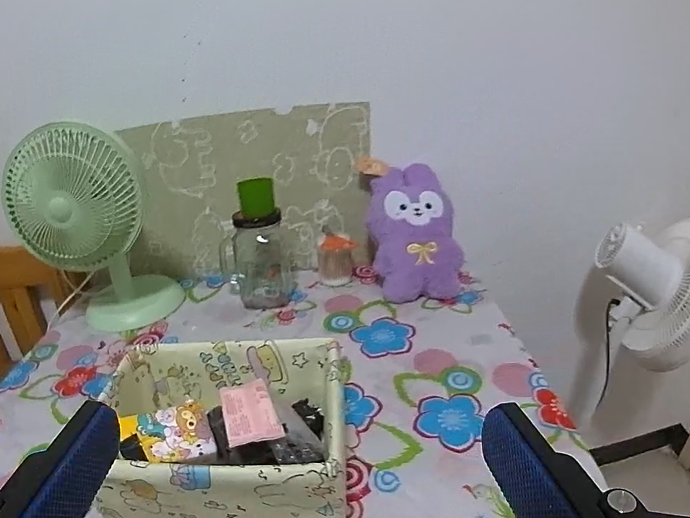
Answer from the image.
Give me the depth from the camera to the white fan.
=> 54.5 centimeters
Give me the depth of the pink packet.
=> 31.6 centimeters
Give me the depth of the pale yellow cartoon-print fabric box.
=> 26.7 centimeters
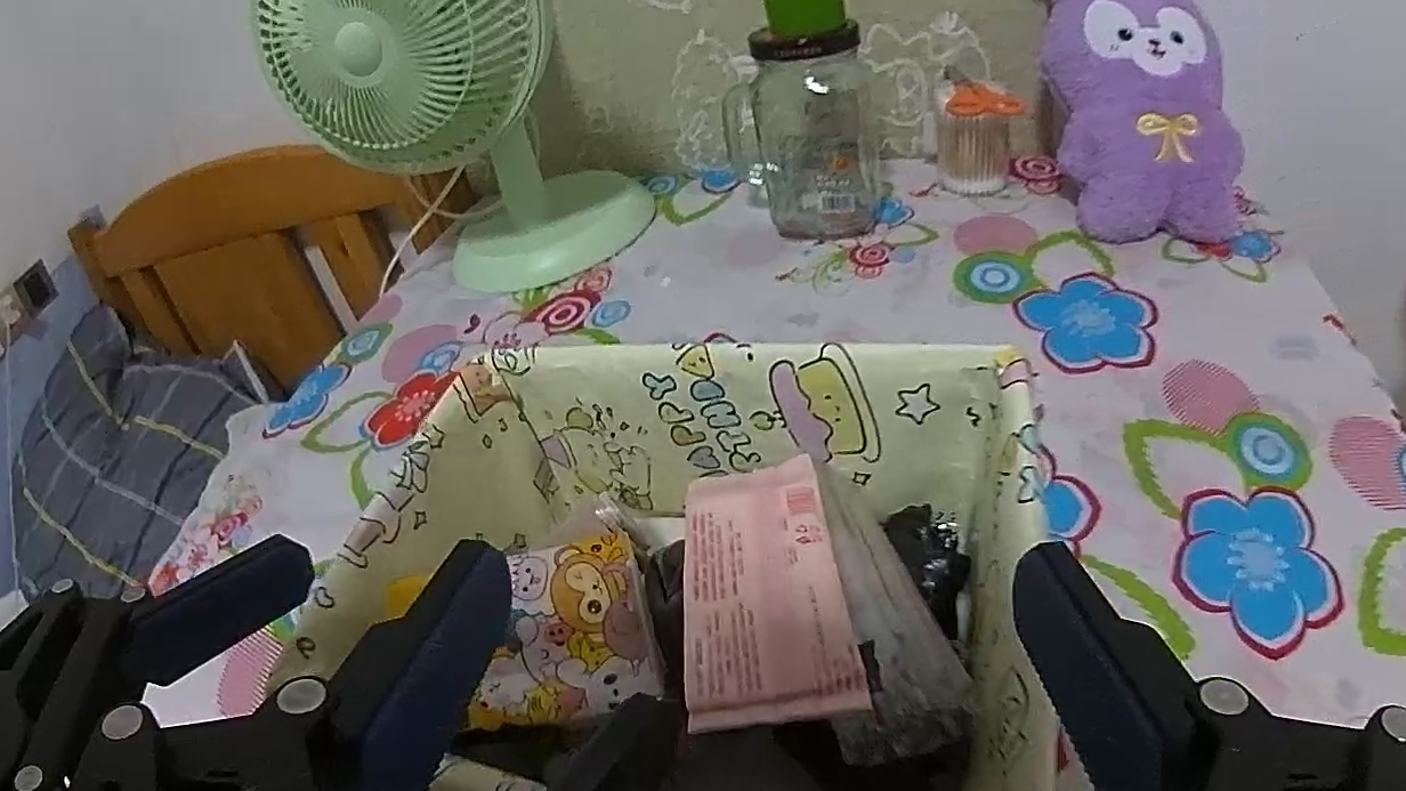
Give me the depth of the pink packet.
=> 15.1 centimeters
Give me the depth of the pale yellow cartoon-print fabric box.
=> 26.3 centimeters
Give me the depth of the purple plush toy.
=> 38.5 centimeters
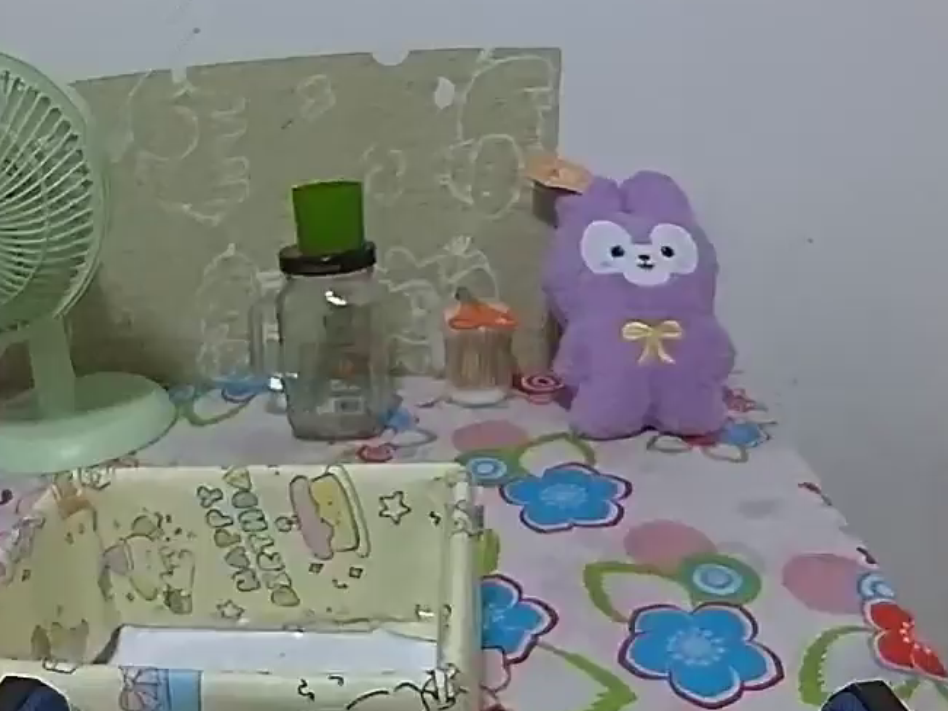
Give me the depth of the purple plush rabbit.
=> 65.9 centimeters
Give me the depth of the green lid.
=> 62.3 centimeters
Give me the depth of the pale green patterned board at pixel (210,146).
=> 72.9 centimeters
